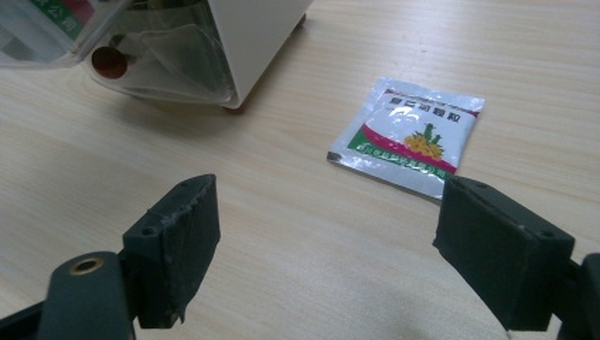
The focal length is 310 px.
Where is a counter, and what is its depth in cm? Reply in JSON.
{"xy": [297, 234], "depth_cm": 15.7}
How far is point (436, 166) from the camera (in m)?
0.165
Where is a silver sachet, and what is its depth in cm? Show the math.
Location: (406, 135)
Edges: (357, 113), (462, 151)
Size in the image = √((462 − 357)² + (151 − 113)²) = 112 px
Physical size ≈ 6.6 cm
Depth = focal length × physical size ÷ size in the image = 310 × 6.6 ÷ 112 = 18.3 cm
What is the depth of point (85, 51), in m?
0.106
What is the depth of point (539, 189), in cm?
15.8
